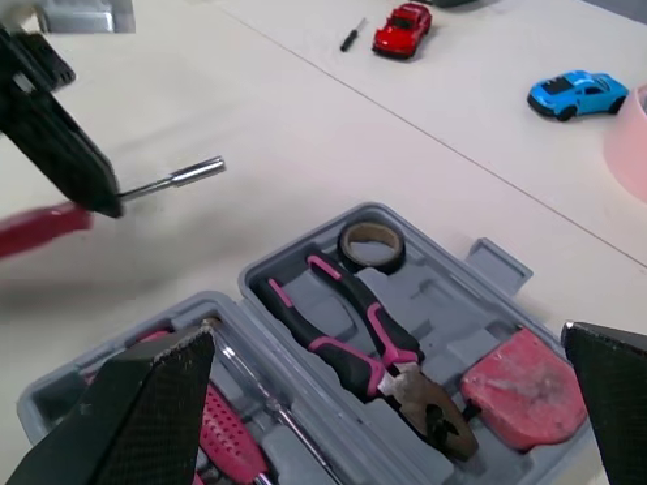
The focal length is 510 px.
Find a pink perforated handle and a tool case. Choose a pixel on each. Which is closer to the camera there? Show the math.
Pink perforated handle: at (227, 442), depth ~ 24.5 cm
Tool case: at (455, 305), depth ~ 30.8 cm
Compare the depths: 24.5 < 30.8
Closer to the camera: pink perforated handle
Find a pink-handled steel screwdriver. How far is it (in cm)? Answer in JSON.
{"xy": [24, 231], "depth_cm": 30.4}
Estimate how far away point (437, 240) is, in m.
0.355
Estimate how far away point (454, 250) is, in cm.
35.0
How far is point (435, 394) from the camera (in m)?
0.266
